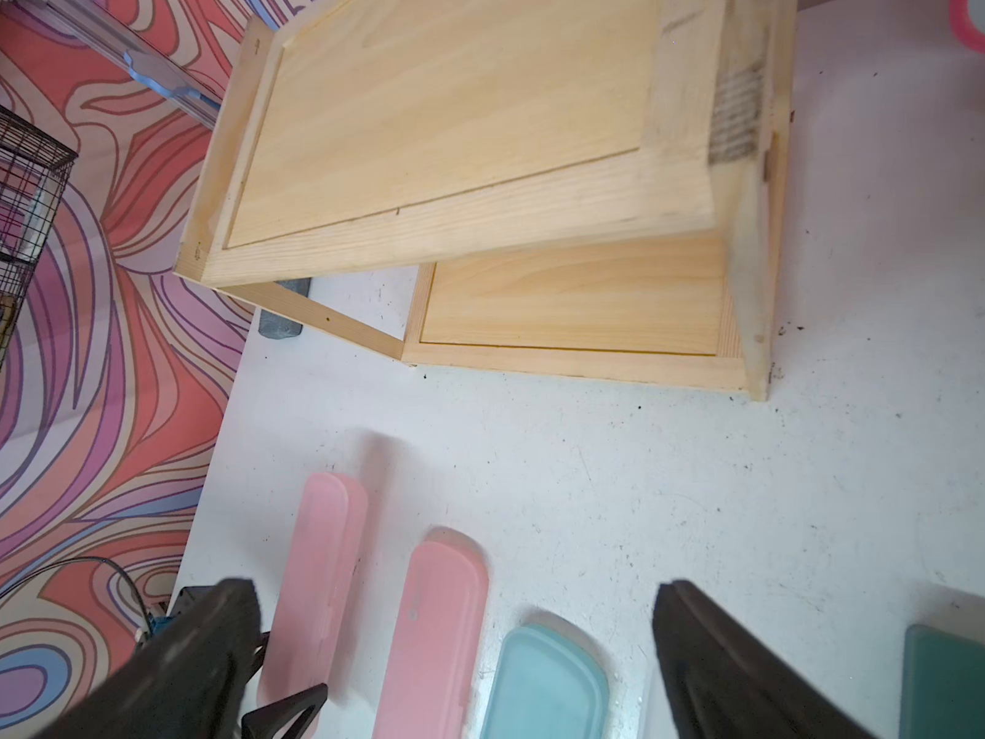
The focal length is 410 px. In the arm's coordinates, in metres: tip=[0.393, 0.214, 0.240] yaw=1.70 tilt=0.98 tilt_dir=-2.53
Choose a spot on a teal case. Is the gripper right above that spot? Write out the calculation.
Teal case: at (550, 694)
Spot straight below the gripper: (660, 562)
Gap right in the picture ~ -0.081 m
Gap up in the picture ~ -0.079 m
Picture right, in the arm's axes = (cos(yaw), sin(yaw)) = (cos(1.70), sin(1.70)) = (-0.129, 0.992)
Picture up, in the arm's axes = (-sin(yaw), cos(yaw)) = (-0.992, -0.129)
Move = gap right * picture right + gap up * picture up = -0.081 * (-0.129, 0.992) + (-0.079) * (-0.992, -0.129) = (0.089, -0.070) m
New position = tip + move = (0.393, 0.214) + (0.089, -0.070) = (0.482, 0.144) m
Length of the move = sqrt(0.089**2 + (-0.070)**2) = 0.113 m
Lined up (within 0.02 m)? 0.113 >= 0.02, so no
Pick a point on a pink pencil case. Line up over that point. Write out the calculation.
Pink pencil case: at (332, 512)
Spot straight below the gripper: (660, 562)
Gap right in the picture ~ -0.278 m
Gap up in the picture ~ 0.034 m
Picture right, in the arm's axes = (cos(yaw), sin(yaw)) = (cos(1.70), sin(1.70)) = (-0.129, 0.992)
Picture up, in the arm's axes = (-sin(yaw), cos(yaw)) = (-0.992, -0.129)
Move = gap right * picture right + gap up * picture up = -0.278 * (-0.129, 0.992) + 0.034 * (-0.992, -0.129) = (0.002, -0.280) m
New position = tip + move = (0.393, 0.214) + (0.002, -0.280) = (0.395, -0.066) m
Length of the move = sqrt(0.002**2 + (-0.280)**2) = 0.280 m
Lined up before moving (within 0.02 m)? 0.280 >= 0.02, so no
